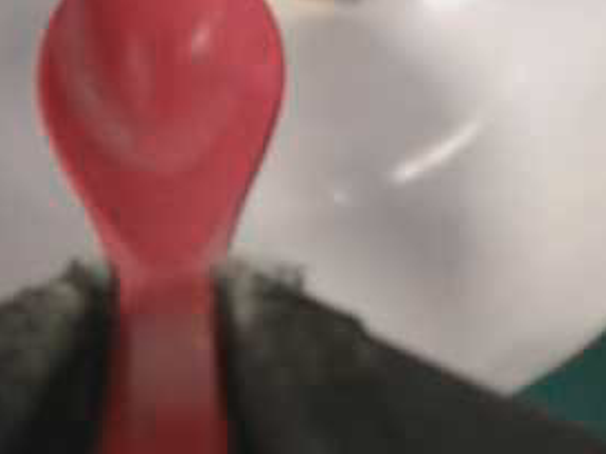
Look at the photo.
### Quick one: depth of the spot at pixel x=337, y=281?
23.6cm

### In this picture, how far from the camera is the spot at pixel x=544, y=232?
22.4cm

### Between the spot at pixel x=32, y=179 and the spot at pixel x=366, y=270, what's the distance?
5.8cm

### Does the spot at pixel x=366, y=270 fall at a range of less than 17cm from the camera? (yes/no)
No

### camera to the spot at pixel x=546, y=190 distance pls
23.2cm

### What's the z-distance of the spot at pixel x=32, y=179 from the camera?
23.9cm

